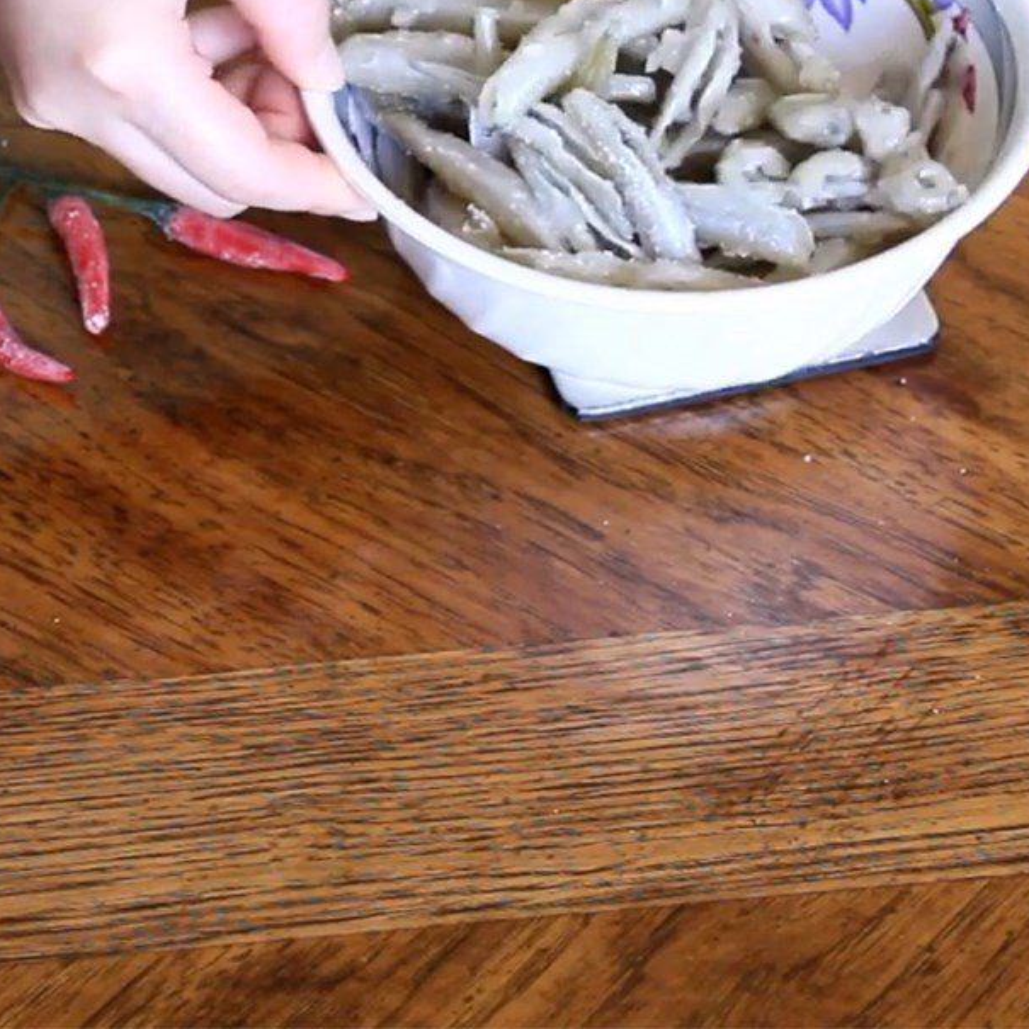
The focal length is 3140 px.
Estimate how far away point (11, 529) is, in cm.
78.4
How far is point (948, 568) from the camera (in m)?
0.774
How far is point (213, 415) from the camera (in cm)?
80.8
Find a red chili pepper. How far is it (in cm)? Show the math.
Location: (245, 244)
Edges: (155, 216), (347, 276)
Size in pixels = √((347 − 155)² + (276 − 216)²) = 201 px
Physical size ≈ 5.4 cm
Distance from the camera = focal length × physical size ÷ size in pixels = 3140 × 5.4 ÷ 201 = 84.4 cm
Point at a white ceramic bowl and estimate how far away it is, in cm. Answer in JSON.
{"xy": [762, 310], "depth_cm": 74.6}
